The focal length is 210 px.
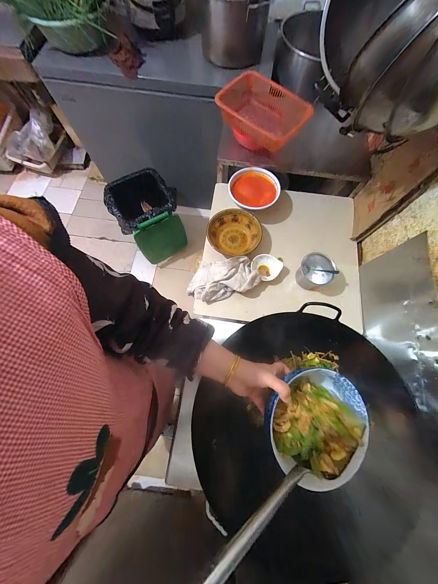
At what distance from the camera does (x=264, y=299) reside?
77.7cm

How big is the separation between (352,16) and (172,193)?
908 mm

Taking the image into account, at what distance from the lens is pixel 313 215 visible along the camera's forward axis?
0.838 metres

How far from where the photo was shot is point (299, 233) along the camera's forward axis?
2.811 ft

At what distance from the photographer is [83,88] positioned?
903 millimetres

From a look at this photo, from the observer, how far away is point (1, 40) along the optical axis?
82.3 cm

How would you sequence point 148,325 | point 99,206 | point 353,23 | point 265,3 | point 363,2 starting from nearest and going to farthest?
point 148,325 < point 363,2 < point 353,23 < point 265,3 < point 99,206

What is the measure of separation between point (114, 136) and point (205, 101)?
1.796 feet

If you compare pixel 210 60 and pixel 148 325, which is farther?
pixel 210 60

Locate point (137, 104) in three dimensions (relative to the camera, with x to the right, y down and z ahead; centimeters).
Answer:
(-36.6, -83.9, 94.3)

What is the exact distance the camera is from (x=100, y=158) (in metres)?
1.281

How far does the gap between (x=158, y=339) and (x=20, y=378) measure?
218 mm

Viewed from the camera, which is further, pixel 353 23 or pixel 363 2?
pixel 353 23

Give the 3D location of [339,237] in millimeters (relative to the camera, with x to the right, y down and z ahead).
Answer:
(467, -212, 820)

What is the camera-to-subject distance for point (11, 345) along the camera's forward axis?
0.471ft

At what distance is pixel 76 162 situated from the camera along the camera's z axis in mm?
1449

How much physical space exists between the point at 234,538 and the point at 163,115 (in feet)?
4.559

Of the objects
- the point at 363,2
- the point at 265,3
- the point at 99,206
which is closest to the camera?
the point at 363,2

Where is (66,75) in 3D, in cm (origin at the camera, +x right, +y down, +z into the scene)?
(-63.0, -89.6, 87.3)

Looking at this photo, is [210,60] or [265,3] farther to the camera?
[210,60]

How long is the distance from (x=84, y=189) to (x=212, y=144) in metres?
1.000

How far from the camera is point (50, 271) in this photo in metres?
0.170

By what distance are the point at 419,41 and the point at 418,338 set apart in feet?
1.944
